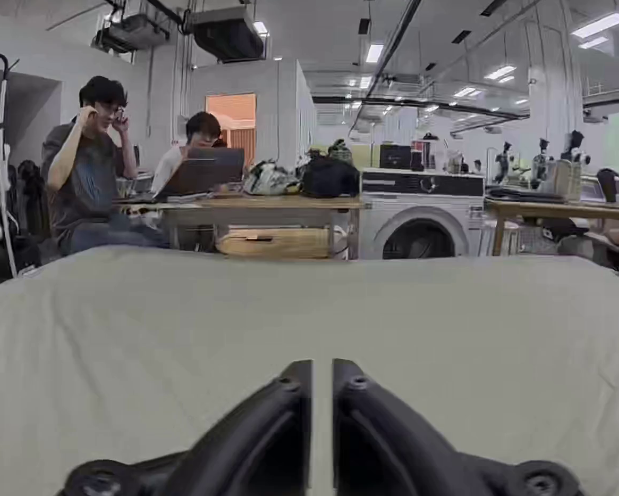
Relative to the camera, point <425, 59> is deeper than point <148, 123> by 216 cm.
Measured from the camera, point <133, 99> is 476 cm away.
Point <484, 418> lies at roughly 30 cm from the camera.
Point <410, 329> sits 54 cm from the camera.
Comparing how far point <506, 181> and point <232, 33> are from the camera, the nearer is point <232, 33>.
